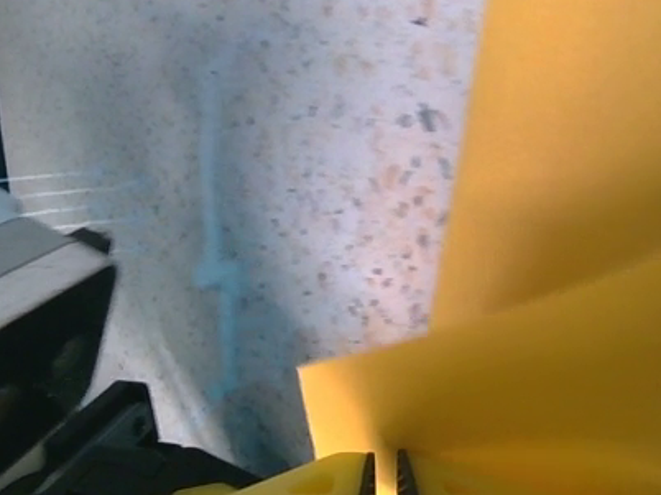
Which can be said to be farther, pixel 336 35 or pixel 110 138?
pixel 110 138

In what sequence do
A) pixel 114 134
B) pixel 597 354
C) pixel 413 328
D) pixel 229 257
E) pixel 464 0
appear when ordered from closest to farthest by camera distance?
pixel 597 354 → pixel 464 0 → pixel 413 328 → pixel 229 257 → pixel 114 134

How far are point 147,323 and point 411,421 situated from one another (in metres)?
0.21

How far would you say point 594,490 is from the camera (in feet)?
0.26

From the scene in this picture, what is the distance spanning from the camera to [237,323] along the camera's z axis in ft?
0.64

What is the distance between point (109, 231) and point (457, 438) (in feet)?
0.83

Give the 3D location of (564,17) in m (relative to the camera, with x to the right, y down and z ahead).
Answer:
(0.031, -0.031, 0.083)

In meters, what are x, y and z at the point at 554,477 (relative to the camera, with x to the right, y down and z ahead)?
(0.029, 0.030, 0.081)

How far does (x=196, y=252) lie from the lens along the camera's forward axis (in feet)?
0.70

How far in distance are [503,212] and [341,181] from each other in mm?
46

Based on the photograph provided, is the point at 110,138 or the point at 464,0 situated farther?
the point at 110,138

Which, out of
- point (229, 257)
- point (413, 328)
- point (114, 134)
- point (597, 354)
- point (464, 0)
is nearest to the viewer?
point (597, 354)

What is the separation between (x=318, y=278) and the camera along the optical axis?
0.15 meters

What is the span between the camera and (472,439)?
0.09 metres

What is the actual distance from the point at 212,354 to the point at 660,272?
17.1 centimetres

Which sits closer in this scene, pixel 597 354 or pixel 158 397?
pixel 597 354

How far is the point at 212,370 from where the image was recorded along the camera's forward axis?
221mm

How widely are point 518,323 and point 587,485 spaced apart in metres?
0.02

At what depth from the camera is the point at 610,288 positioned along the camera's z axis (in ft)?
0.24

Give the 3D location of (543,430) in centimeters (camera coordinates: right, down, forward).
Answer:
(2.7, 2.4, 8.1)

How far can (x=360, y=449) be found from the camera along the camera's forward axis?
9.3 centimetres

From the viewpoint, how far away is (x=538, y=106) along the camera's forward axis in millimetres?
88
